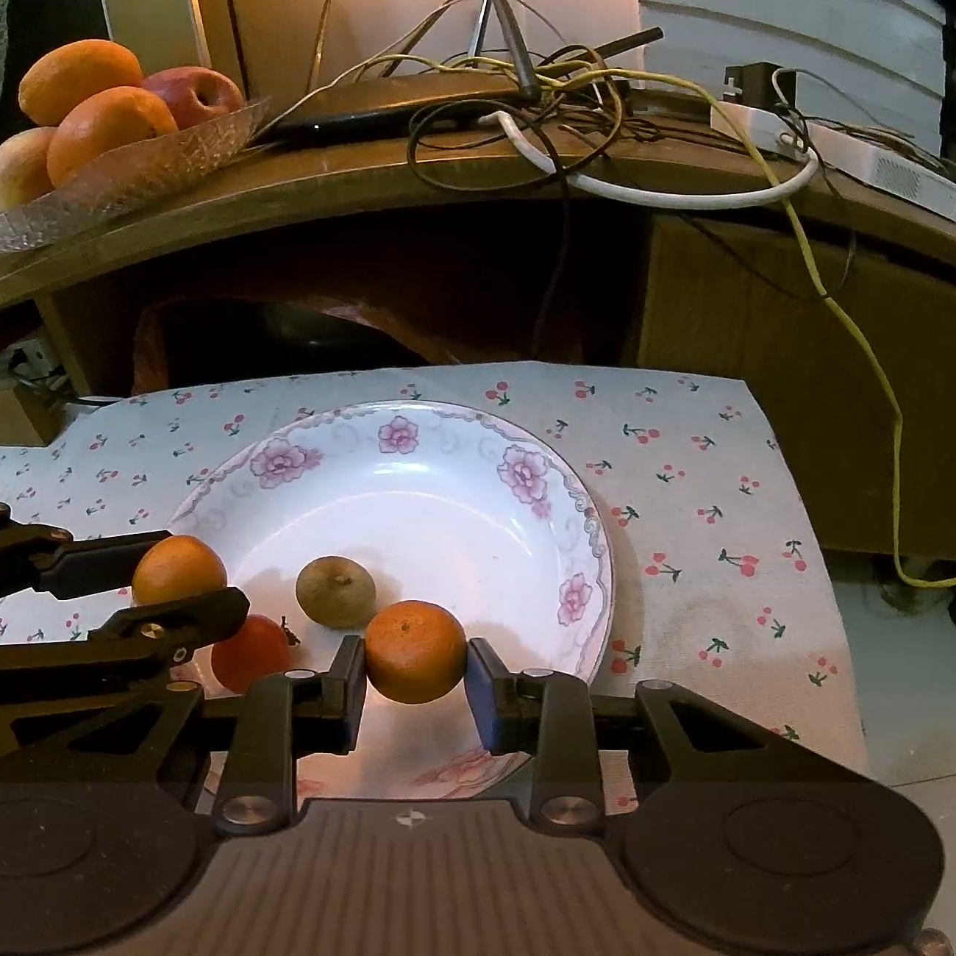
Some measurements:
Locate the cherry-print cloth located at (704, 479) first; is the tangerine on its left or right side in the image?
left
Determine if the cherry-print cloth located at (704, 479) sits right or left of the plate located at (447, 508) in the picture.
right
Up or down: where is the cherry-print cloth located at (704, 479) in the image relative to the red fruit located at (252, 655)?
up
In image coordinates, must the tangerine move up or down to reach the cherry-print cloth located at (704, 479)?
up
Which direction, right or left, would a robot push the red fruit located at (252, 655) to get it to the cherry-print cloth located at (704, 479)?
right
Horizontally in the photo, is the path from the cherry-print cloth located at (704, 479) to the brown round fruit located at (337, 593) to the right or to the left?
left
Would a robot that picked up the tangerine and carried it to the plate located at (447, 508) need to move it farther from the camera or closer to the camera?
farther
